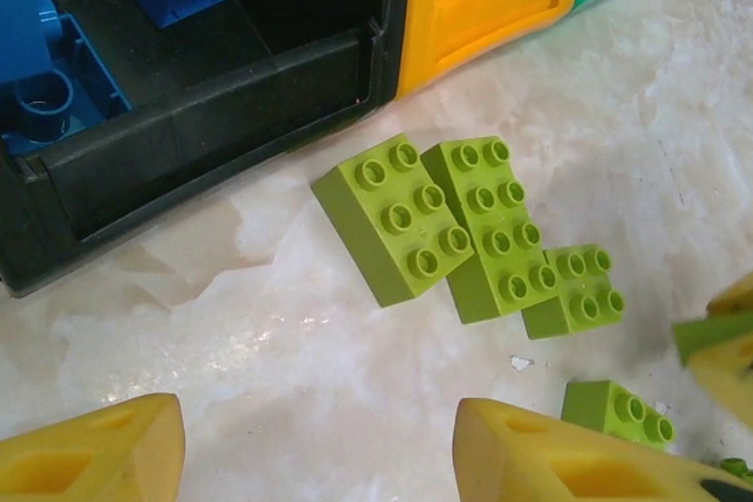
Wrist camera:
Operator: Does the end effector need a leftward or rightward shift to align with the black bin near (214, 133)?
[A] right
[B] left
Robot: B
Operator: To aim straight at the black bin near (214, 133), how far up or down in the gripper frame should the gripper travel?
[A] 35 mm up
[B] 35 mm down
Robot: A
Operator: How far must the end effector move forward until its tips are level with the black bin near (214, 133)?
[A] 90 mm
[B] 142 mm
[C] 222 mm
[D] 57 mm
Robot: D
